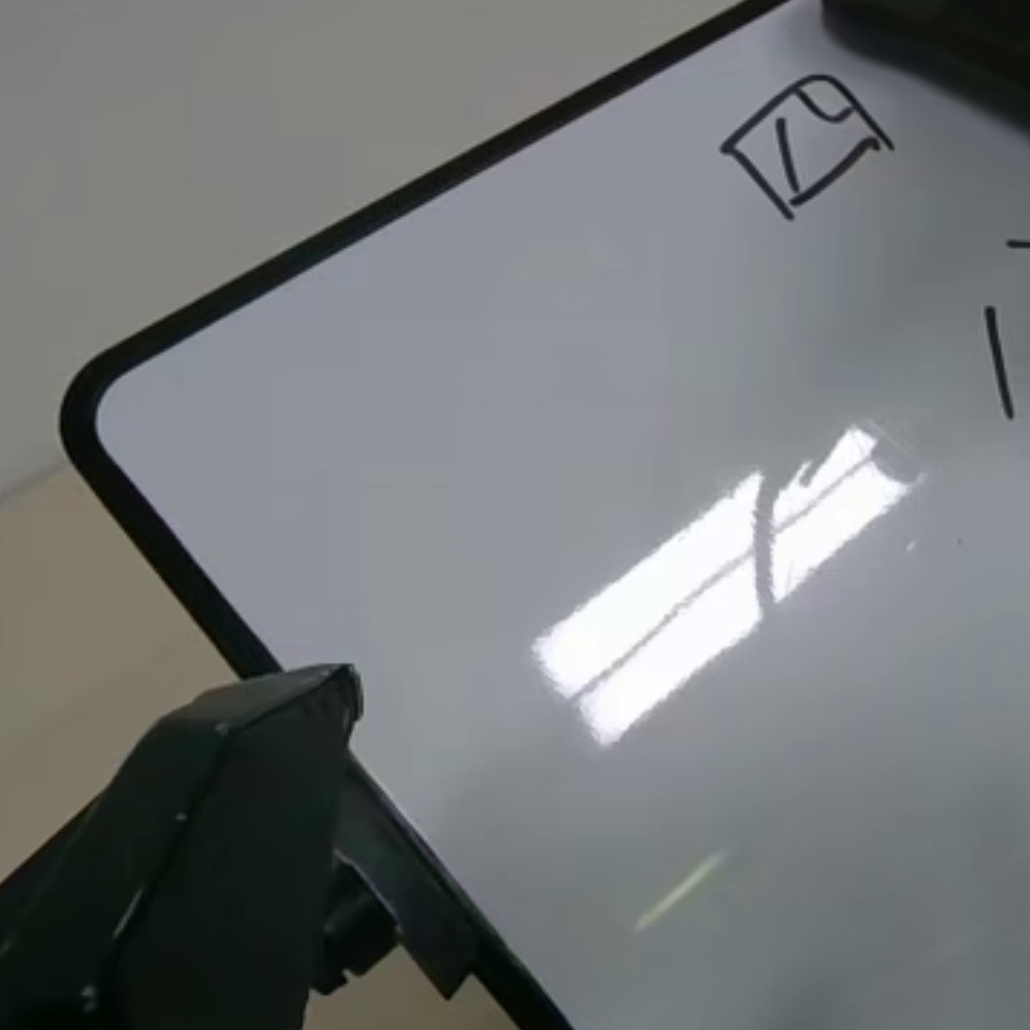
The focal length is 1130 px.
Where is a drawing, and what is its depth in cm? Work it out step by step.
Position in the image: (800, 142)
Opposite edges: (770, 102), (836, 179)
Span in the image = √((836 - 770)² + (179 - 102)²) = 101 px
Actual span ≈ 2.0 cm
Distance from the camera = focal length · actual span / span in the image = 1130 · 2.0 / 101 = 22.4 cm
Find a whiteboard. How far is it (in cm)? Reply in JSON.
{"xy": [731, 590], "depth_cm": 17.5}
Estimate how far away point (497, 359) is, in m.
0.182
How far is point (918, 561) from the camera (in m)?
0.181
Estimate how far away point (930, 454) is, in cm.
18.8
